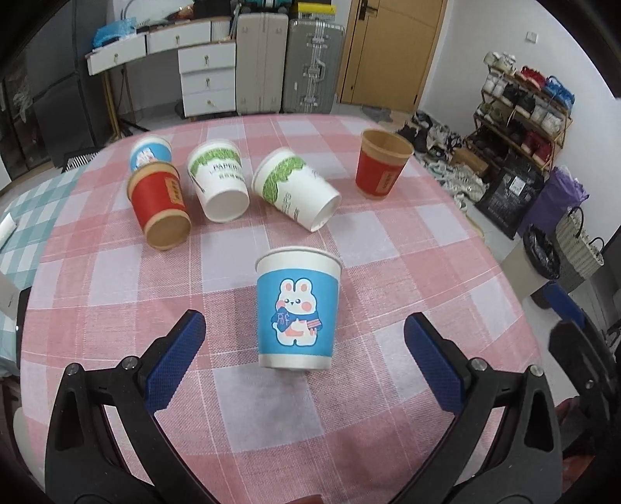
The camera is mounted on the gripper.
> Does the width of the blue bunny cup at (298, 280) exceed 43 millimeters?
Yep.
> Which is closer to the camera if you compare the blue bunny cup at (298, 280) and the red cup at (384, 152)?
The blue bunny cup.
